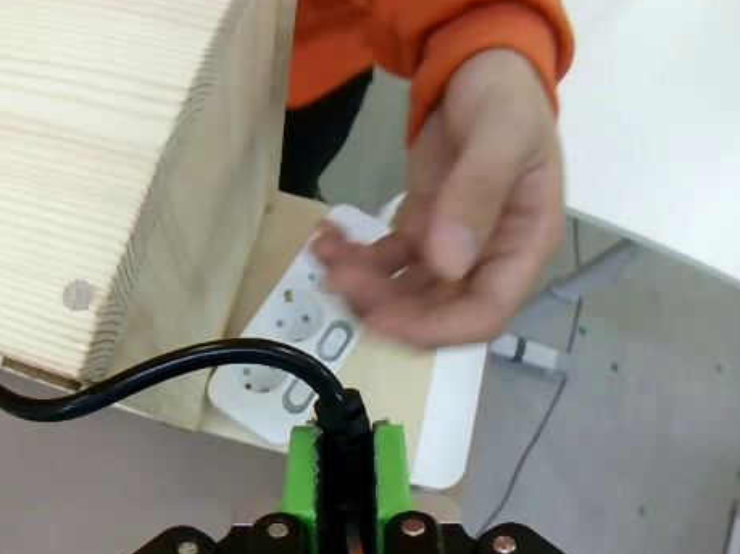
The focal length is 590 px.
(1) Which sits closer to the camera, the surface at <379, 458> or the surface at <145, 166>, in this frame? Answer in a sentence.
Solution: Comparing the surface at <379, 458> and the surface at <145, 166>, the smaller distance from the camera belongs to the surface at <379, 458>.
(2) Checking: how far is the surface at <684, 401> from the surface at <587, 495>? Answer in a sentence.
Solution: The real-world distance between the surface at <684, 401> and the surface at <587, 495> is approximately 17.0 inches.
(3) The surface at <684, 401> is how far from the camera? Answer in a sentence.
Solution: The surface at <684, 401> lies at roughly 60.3 inches from the camera.
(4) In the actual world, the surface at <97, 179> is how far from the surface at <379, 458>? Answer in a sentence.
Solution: As the crow flies, the surface at <97, 179> to the surface at <379, 458> is 3.9 inches.
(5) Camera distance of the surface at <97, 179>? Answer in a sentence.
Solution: In camera coordinates, the surface at <97, 179> has a depth of 5.6 inches.
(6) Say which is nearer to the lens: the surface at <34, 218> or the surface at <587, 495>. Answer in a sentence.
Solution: Between the surface at <34, 218> and the surface at <587, 495>, the one that comes first in depth is the surface at <34, 218>.
